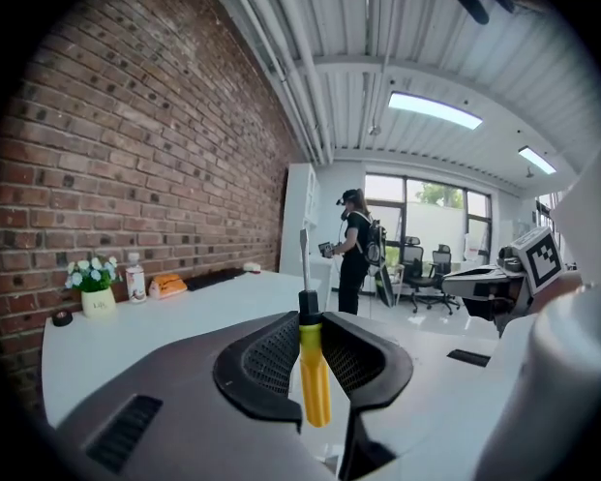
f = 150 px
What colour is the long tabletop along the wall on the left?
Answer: White
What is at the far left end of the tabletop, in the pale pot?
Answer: Blue and white flowers
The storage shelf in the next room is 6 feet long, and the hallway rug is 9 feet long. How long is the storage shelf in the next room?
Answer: 6 feet
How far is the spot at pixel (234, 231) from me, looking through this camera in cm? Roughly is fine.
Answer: About 102 cm.
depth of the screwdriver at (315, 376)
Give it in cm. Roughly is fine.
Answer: About 9 cm.
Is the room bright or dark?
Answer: Bright
